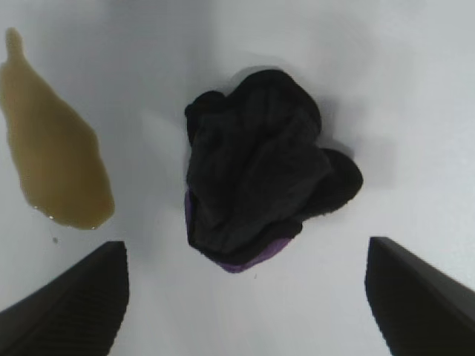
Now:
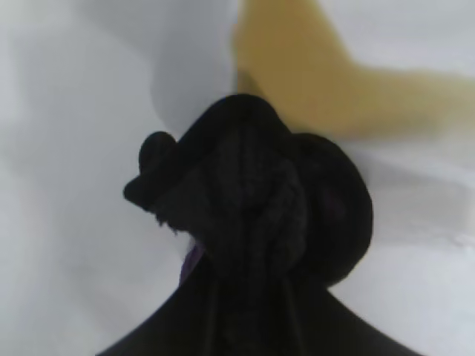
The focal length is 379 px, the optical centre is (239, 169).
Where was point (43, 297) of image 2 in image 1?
out of view
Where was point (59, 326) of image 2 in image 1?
out of view
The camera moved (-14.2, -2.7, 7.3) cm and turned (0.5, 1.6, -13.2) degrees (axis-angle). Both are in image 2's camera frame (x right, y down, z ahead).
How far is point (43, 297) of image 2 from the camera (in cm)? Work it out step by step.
Match in image 1: out of view, so can't triangulate
Depth ≈ 19.1 cm
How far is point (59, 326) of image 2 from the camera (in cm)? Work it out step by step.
Match in image 1: out of view, so can't triangulate
Depth ≈ 19.0 cm
